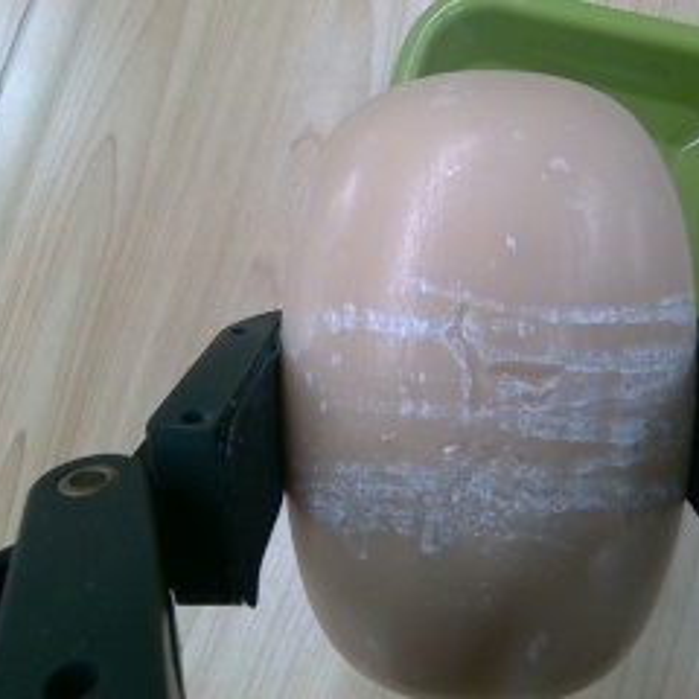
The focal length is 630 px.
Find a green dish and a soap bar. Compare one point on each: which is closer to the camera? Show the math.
Green dish: at (697, 83), depth ≈ 15.2 cm
Soap bar: at (487, 330), depth ≈ 7.2 cm
Compare the depths: 7.2 < 15.2
Answer: soap bar
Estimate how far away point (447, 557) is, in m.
0.08
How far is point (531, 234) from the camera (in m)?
0.07
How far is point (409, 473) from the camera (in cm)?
7.5
